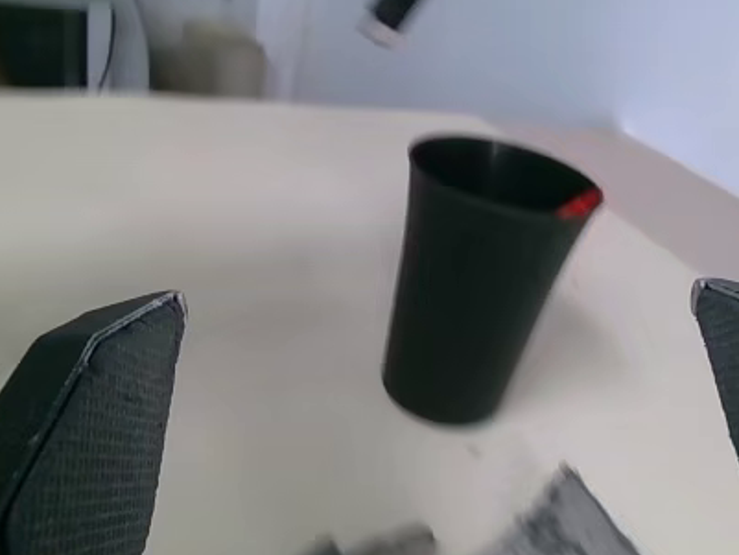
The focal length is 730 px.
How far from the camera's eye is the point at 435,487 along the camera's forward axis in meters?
0.289

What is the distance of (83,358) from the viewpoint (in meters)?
0.072

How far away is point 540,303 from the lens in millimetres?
304

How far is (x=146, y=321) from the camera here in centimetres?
8.9

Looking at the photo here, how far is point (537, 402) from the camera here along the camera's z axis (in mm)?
349

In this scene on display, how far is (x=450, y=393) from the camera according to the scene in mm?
312

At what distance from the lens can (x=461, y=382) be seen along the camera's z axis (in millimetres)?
308

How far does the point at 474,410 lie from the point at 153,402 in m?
0.245

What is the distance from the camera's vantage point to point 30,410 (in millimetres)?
65

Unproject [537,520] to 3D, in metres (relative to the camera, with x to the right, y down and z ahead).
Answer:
(0.064, 0.093, 0.277)

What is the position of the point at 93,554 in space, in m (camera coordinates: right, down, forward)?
(-0.026, 0.026, 0.069)

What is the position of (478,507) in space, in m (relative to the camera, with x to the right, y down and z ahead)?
(0.042, 0.089, 0.281)

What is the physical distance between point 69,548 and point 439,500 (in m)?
0.233

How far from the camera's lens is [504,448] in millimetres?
318
